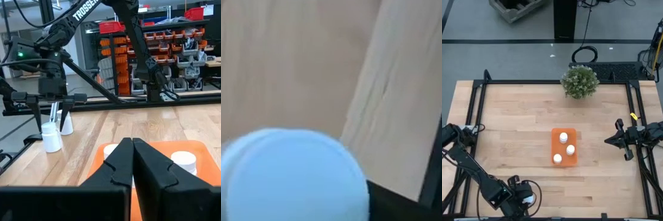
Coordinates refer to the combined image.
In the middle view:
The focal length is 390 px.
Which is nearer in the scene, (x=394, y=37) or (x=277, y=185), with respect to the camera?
(x=277, y=185)

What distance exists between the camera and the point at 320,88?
17.0 centimetres

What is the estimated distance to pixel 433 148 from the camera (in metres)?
0.19

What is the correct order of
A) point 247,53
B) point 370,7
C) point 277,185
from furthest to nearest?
1. point 370,7
2. point 247,53
3. point 277,185

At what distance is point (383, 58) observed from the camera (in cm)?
18.3

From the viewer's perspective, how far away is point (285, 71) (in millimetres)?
165

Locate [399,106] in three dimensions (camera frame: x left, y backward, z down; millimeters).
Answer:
(-29, -184, -2)

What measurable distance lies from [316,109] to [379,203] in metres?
0.08

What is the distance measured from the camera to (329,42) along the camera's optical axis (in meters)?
0.17

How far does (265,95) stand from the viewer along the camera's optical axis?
0.525 feet

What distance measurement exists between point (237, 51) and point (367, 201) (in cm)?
8.9

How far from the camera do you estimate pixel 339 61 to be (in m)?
0.17

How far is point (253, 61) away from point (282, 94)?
0.060 ft

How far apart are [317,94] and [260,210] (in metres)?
0.09

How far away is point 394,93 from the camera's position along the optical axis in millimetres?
183

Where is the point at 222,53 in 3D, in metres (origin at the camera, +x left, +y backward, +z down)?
(0.045, -0.155, -0.024)

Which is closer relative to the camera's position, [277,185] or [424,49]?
[277,185]
